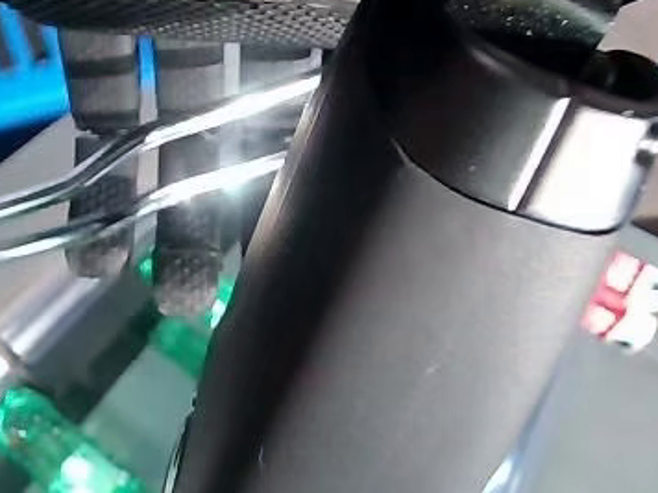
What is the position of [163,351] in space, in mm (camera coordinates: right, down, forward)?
(-226, 143, 808)

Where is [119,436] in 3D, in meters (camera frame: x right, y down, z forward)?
(-0.275, 0.248, 0.778)

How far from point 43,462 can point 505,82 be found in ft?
1.926

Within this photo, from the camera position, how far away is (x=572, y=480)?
0.881 metres

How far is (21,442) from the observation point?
542 millimetres

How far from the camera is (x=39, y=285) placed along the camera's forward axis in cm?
56.6

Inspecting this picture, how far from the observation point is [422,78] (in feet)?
0.225

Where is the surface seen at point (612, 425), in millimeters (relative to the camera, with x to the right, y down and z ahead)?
(388, 246, 922)

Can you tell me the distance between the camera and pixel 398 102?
0.070 meters

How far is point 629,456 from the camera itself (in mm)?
906

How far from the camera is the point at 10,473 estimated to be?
26.08 inches

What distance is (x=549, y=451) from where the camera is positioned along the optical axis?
894mm

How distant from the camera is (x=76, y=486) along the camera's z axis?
53.3cm

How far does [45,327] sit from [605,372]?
0.785 m
